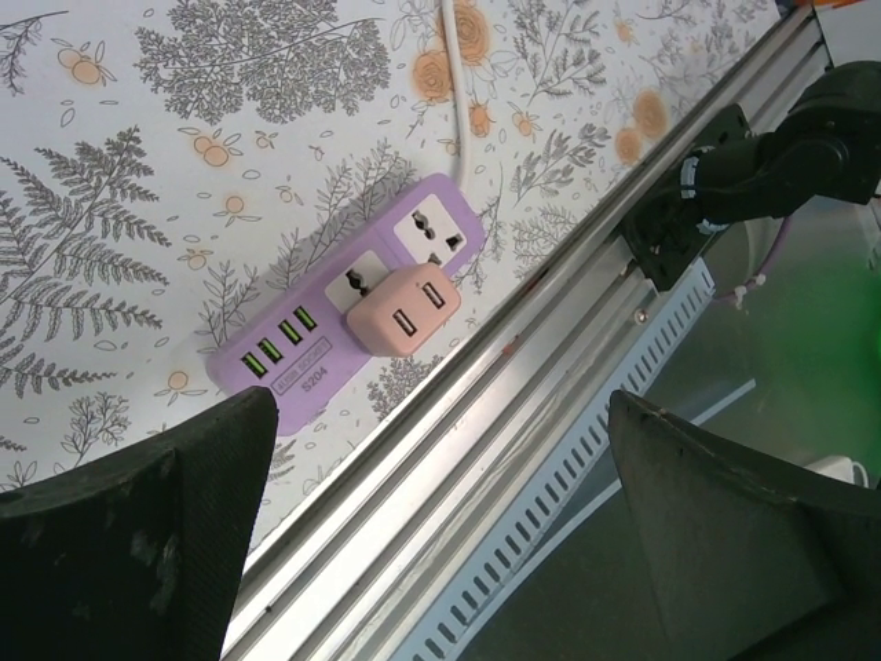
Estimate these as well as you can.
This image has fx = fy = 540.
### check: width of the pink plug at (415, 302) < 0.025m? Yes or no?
no

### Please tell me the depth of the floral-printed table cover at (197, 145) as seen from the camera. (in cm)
That's 25.6cm.

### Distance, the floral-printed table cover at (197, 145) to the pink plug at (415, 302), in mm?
I get 133mm.

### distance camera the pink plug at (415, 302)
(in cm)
22.9cm, roughly.

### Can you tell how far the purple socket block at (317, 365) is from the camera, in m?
0.253m or so.

